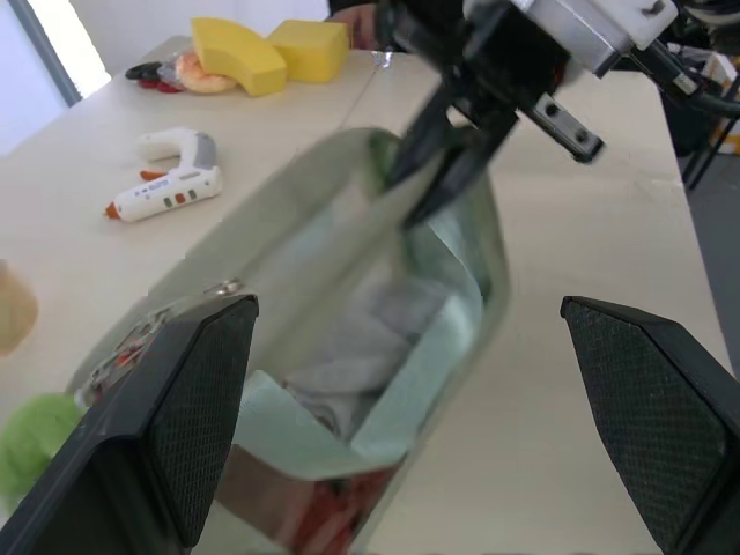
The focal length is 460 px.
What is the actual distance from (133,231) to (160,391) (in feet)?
1.461

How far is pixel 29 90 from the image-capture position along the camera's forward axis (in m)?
0.827

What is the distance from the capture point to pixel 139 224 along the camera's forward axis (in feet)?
1.497

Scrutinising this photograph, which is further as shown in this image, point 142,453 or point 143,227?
point 143,227

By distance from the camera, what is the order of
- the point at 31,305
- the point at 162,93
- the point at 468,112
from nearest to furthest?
the point at 468,112 < the point at 31,305 < the point at 162,93

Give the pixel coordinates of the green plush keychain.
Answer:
[34, 433]

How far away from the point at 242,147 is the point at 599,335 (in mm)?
537

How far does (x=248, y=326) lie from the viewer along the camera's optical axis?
101 millimetres

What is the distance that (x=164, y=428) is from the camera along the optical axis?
0.197ft

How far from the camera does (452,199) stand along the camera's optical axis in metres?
0.222

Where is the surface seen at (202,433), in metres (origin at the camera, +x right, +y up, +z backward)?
(-0.026, -0.024, -0.070)

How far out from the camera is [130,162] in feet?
1.754

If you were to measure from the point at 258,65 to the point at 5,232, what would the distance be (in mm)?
368

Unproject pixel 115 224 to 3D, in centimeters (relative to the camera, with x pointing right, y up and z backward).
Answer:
(-26.1, 5.4, -45.8)

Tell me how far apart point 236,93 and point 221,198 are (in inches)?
10.21

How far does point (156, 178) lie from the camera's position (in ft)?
1.613

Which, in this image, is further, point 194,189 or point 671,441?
point 194,189

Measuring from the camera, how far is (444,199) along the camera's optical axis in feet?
0.728
